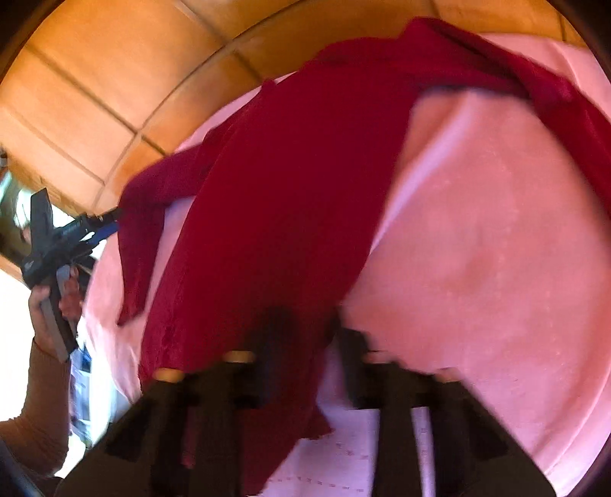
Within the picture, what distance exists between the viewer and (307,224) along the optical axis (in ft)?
0.47

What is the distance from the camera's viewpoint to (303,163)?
0.16 metres

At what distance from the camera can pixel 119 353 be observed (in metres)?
0.33

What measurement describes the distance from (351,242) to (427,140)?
0.10 m

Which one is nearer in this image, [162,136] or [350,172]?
[350,172]

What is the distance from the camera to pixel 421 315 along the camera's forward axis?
0.398 feet

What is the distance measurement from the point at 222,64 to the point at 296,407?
21.22 inches

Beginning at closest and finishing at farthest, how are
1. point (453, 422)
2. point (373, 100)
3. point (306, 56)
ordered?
1. point (453, 422)
2. point (373, 100)
3. point (306, 56)

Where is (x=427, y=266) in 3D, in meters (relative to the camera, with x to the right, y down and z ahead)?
(0.074, 0.006, 0.129)

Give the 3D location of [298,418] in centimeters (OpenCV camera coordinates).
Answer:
(-0.3, 8.8, 10.8)

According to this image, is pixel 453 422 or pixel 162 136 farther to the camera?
pixel 162 136

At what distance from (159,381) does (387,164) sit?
176 millimetres

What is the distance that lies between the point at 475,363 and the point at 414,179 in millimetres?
123

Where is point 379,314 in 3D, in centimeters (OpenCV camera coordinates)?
(4.5, 3.4, 13.5)

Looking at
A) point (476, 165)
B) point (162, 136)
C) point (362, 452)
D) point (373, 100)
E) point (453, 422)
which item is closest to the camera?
point (453, 422)

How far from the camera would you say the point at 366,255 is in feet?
0.45

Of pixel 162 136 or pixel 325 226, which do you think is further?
pixel 162 136

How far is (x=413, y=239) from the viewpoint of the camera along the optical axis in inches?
5.47

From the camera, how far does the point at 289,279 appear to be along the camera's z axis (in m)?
0.14

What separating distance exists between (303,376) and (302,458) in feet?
0.25

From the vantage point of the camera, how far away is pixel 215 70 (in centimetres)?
34.4

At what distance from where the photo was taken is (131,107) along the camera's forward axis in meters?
0.39

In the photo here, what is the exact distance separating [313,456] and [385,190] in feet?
0.61
